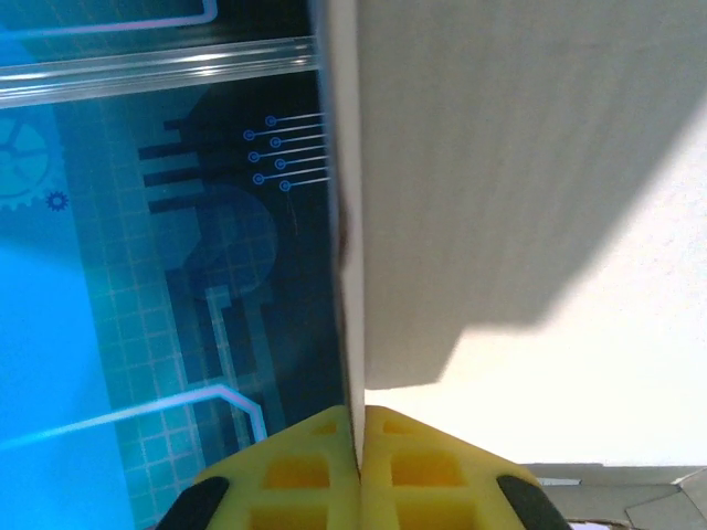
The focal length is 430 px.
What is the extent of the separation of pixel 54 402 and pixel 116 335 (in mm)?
122

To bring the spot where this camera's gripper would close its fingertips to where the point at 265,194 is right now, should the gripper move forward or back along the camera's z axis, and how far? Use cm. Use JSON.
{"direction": "forward", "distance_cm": 59.9}

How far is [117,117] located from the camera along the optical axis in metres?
0.662

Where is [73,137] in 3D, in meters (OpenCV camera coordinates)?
(-0.427, -0.200, 0.648)

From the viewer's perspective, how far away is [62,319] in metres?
0.622

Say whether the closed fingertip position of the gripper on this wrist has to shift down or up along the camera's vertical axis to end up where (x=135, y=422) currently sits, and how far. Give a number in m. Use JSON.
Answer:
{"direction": "down", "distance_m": 0.188}

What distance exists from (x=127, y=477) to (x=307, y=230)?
0.448m

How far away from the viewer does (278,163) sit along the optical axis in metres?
0.701

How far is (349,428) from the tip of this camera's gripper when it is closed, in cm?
1.6

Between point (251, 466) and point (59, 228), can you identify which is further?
point (59, 228)

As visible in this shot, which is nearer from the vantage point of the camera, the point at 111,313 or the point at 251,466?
the point at 251,466

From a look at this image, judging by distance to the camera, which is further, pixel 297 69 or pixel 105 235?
pixel 297 69

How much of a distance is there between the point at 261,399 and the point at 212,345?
0.364 ft

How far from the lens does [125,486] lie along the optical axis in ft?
2.010

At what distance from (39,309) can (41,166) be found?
8.39 inches

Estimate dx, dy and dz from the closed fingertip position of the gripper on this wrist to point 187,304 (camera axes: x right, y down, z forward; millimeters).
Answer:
(-256, 18, 561)

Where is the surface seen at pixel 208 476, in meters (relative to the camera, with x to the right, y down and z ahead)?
(-0.022, 0.031, 0.064)

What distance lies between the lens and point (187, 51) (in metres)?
0.659

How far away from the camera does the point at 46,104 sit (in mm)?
646

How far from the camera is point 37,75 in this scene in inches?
24.54

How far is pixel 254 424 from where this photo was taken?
2.146ft

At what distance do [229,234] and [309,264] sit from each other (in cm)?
13.4

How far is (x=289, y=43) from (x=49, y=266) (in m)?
0.499

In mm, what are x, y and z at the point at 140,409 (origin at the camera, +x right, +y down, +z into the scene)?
(-313, 204, 628)

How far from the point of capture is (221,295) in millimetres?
664
